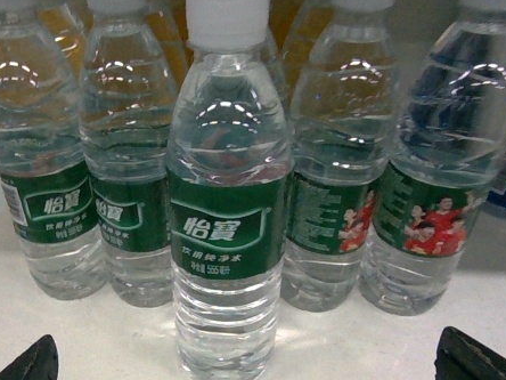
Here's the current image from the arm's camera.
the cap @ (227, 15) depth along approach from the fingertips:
11 centimeters
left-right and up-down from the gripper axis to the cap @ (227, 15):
left: 0 centimeters and up: 6 centimeters
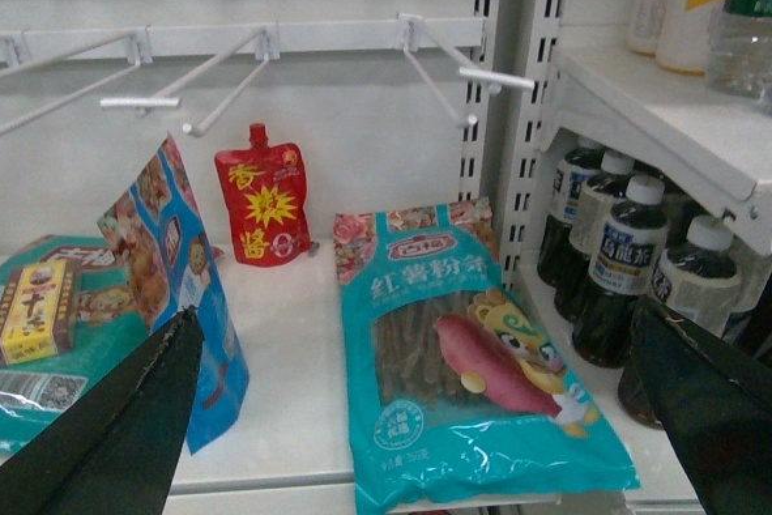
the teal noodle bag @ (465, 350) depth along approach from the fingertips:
25 centimeters
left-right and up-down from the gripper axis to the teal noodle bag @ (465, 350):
right: 8 centimeters and down: 26 centimeters
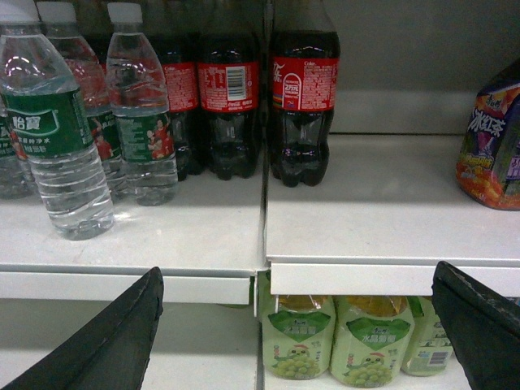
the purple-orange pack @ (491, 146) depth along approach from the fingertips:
28 centimeters
